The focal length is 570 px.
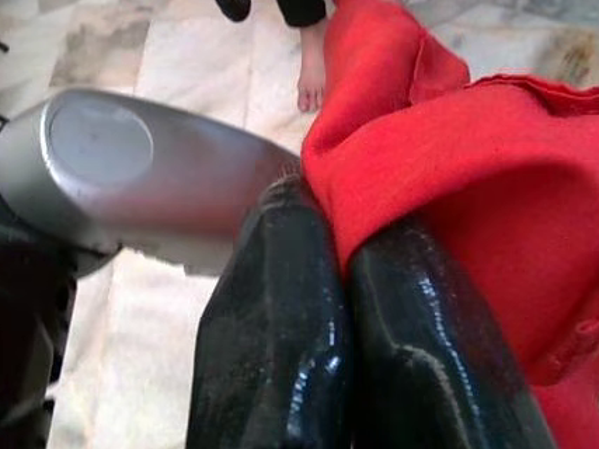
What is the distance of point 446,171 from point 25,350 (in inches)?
8.12

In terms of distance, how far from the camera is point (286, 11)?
108.3 centimetres

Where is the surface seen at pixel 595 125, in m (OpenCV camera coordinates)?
(0.043, -0.014, 0.084)

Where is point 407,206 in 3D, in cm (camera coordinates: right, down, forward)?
(1.3, -0.2, 6.9)

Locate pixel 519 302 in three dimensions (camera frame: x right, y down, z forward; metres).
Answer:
(0.032, 0.011, 0.083)

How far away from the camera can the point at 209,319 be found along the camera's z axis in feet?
0.207

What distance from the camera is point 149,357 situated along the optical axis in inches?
38.49

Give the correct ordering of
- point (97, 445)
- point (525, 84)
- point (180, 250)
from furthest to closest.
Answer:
point (97, 445), point (180, 250), point (525, 84)

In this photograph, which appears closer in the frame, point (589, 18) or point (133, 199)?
point (133, 199)

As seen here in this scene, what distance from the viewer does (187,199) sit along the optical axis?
0.301 meters

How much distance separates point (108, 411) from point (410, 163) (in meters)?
1.002

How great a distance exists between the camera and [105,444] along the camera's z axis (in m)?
0.929

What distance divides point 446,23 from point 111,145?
969 mm

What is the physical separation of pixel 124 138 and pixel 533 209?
24.7 centimetres

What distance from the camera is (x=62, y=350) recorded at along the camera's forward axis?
10.18 inches

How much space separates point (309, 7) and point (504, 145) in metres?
1.075

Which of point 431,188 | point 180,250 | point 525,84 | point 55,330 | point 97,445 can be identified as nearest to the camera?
point 431,188

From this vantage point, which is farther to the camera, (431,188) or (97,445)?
(97,445)

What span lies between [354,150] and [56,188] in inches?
8.69

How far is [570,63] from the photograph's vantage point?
37.96 inches

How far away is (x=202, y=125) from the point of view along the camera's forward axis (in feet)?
1.054

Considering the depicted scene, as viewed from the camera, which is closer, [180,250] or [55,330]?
[55,330]

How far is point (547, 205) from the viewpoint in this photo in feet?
0.248
